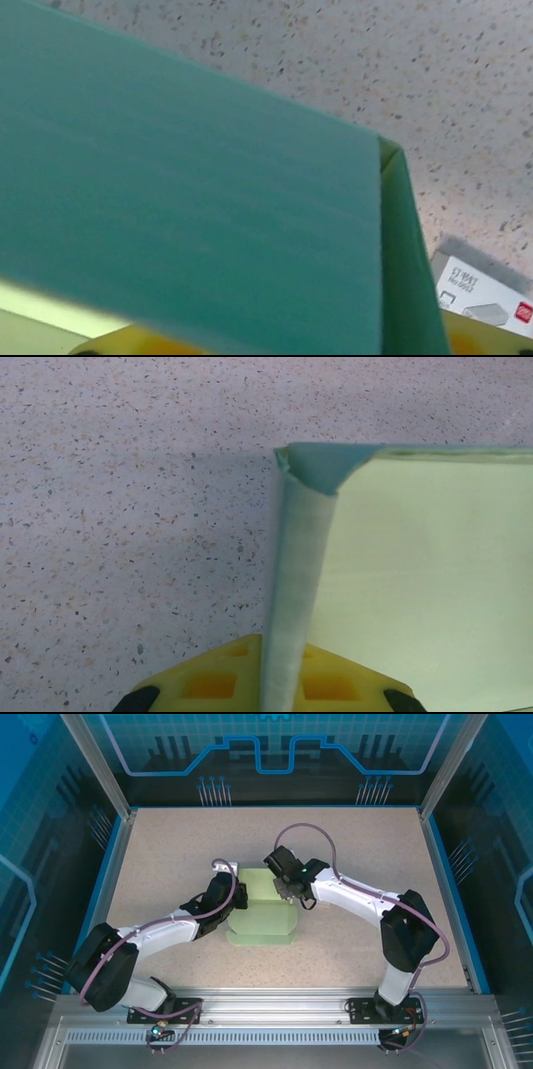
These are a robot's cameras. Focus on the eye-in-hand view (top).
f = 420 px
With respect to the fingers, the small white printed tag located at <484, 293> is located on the right.
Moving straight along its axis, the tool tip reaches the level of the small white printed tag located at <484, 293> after 3.2 inches.
